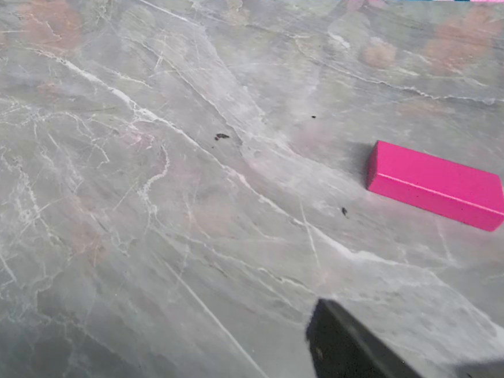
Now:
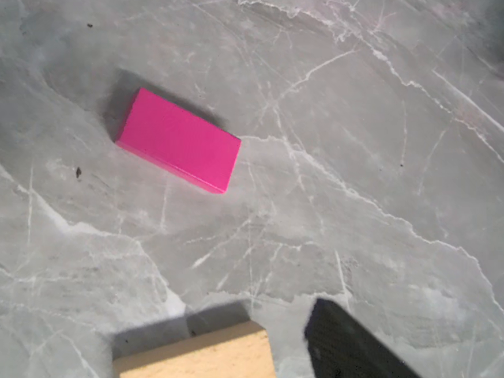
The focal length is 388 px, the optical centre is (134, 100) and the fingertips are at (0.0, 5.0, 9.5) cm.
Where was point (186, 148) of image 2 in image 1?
[447, 181]
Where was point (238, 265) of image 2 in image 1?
out of view
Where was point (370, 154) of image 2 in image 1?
out of view
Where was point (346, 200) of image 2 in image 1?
out of view
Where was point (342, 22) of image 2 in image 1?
out of view
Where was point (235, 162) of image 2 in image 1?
out of view
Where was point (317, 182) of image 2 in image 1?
out of view
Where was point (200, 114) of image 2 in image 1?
[446, 160]
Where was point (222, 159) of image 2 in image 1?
[490, 191]
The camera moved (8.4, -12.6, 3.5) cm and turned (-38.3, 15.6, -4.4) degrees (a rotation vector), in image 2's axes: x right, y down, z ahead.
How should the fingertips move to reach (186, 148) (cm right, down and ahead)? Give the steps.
Match in image 1: (447, 181)
Lens distortion: small
With the camera's turn undone = (447, 181) rotated by (38.3, -15.6, 4.4) degrees = (317, -67)
Parallax in y = -67 - 148 = -215 px
Pixels from centre = -67 - 100 = -167 px
Depth = (focal length * move down - pixels from centre * move ahead) / parallax = (388 * (-12.6) - (-167) * 3.5) / (-215) = (-4888.8 - (-584.5)) / (-215) = -4304.3 / (-215) = 20.0 cm
Right of the camera ≈ 2.7 cm
Down from the camera ≈ 2.3 cm
Offset = (right, down, depth) - fingertips = (2.7, 2.3, 20.0) - (0.0, 5.0, 9.5) = (2.7, -2.7, 10.5) cm
Would closing now pinch that exact spot? no
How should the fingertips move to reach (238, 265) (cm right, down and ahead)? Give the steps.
Match in image 1: out of view, so can't triangulate
Estimated depth ≈ 20.6 cm
Right of the camera ≈ 5.6 cm
Down from the camera ≈ 8.2 cm
Offset = (right, down, depth) - fingertips = (5.6, 8.2, 20.6) - (0.0, 5.0, 9.5) = (5.6, 3.2, 11.1) cm
Would closing now pinch that exact spot? no
